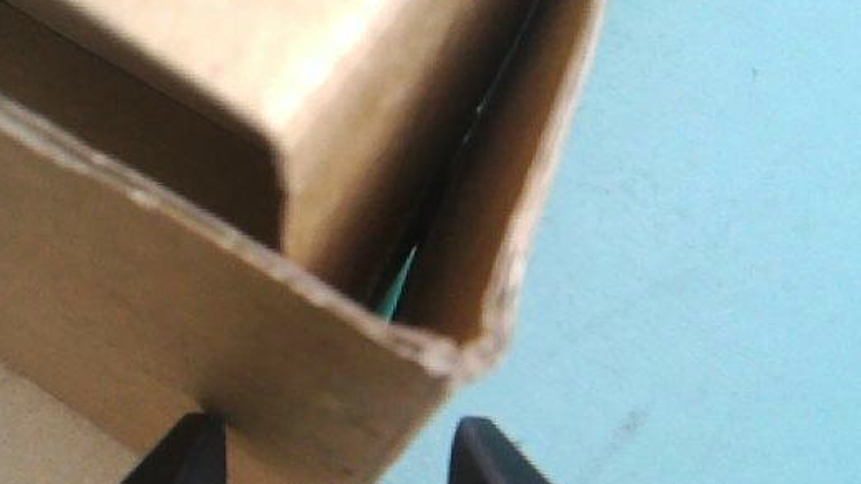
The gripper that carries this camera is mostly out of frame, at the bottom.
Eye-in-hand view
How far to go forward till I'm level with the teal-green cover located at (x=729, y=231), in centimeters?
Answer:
Roughly 17.1cm.
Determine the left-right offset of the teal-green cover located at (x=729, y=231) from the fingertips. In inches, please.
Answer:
Right 5.4in.
